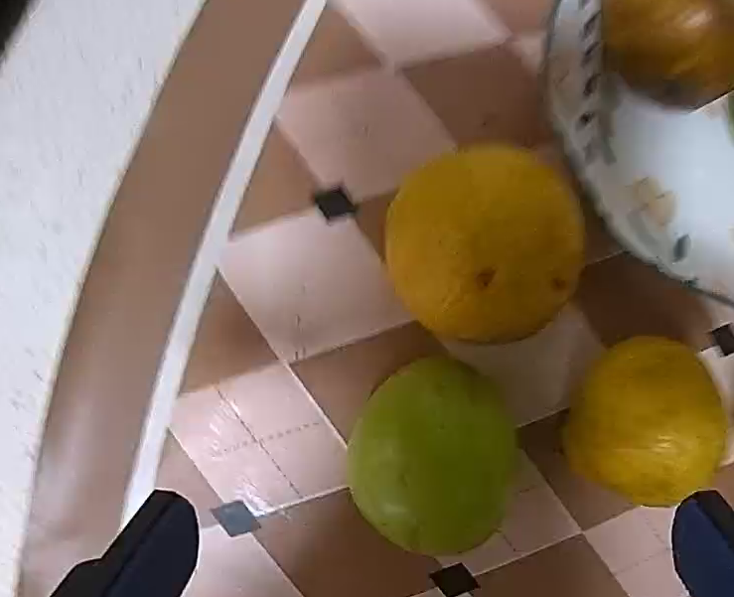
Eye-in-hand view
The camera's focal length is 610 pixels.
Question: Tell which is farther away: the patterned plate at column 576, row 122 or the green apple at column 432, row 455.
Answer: the patterned plate

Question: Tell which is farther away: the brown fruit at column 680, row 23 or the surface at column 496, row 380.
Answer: the surface at column 496, row 380

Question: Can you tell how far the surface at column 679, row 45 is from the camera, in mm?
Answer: ~174 millimeters

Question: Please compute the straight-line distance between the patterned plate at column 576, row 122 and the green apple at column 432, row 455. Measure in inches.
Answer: ~5.1 inches

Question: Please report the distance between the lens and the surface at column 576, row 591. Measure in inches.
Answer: ~8.2 inches

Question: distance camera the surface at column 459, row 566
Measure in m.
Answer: ~0.208 meters

